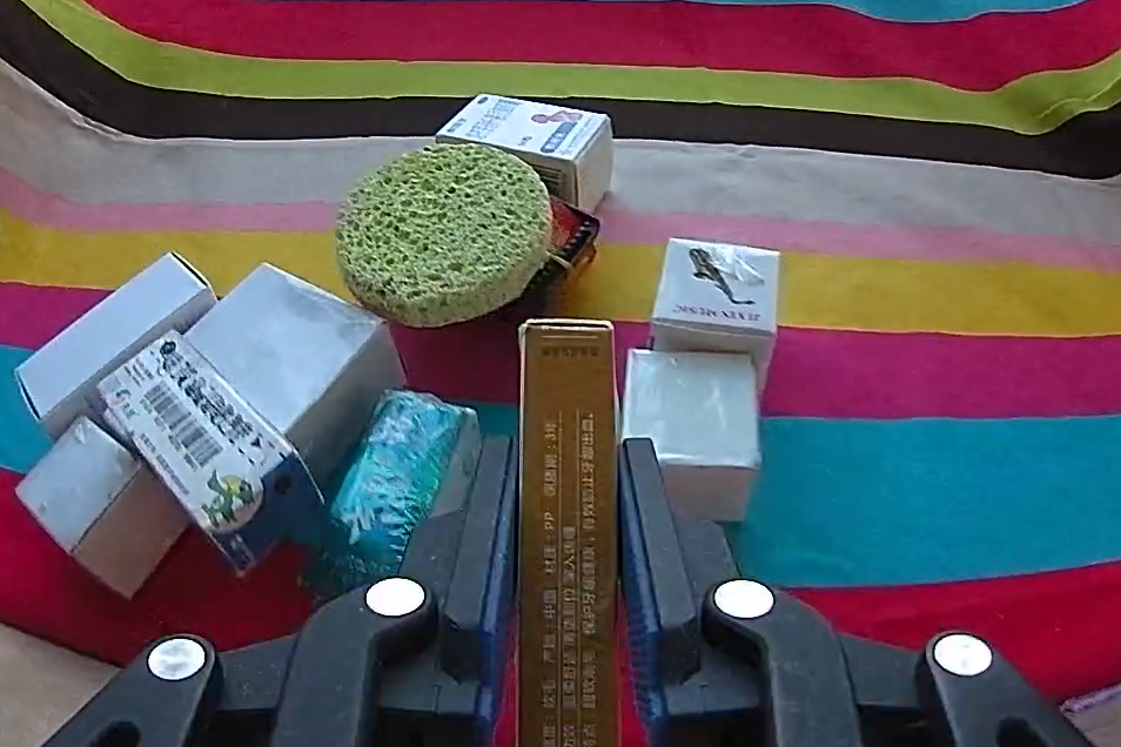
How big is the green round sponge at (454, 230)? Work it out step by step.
Actual size: about 7.5 cm
Opposite edges: (341, 268), (547, 200)
Size in the image = sqrt((547 - 341)^2 + (268 - 200)^2) = 217 px
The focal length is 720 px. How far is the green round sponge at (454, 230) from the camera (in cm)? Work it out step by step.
Depth = focal length * actual size / size in the image = 720 * 7.5 / 217 = 24.9 cm
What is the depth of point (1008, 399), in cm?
23.4
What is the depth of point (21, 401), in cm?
25.1
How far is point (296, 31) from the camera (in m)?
0.461
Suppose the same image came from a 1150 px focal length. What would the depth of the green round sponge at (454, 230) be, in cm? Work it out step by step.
Depth = focal length * actual size / size in the image = 1150 * 7.5 / 217 = 39.7 cm
